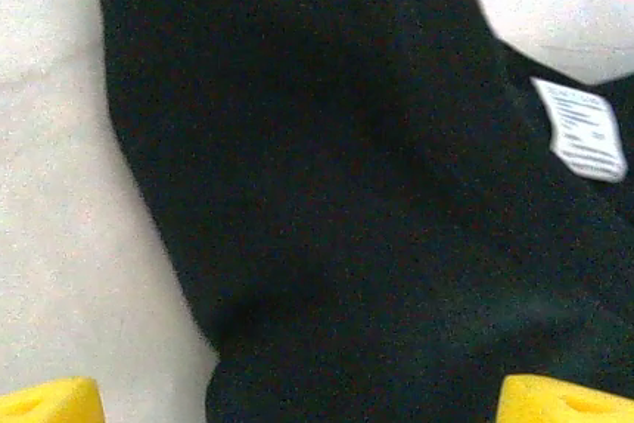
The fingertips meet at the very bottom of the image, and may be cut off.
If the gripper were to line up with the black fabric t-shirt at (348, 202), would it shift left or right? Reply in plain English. Right, that's it.
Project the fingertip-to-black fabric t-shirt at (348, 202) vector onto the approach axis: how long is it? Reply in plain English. Approximately 5.5 cm.
